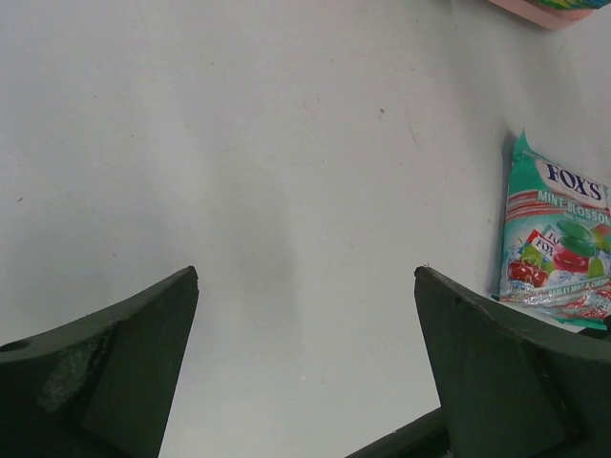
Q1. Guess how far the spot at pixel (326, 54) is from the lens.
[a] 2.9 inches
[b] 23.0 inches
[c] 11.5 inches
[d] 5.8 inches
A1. c

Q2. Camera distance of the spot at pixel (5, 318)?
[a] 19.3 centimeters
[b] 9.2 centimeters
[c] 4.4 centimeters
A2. a

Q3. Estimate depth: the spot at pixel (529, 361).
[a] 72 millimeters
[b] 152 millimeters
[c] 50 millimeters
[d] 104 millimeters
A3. a

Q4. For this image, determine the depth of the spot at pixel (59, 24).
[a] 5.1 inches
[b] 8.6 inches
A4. b

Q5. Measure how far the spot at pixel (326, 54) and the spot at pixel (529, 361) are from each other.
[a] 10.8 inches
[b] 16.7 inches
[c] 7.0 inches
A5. a

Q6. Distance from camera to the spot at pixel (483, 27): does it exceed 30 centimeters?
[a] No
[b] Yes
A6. b

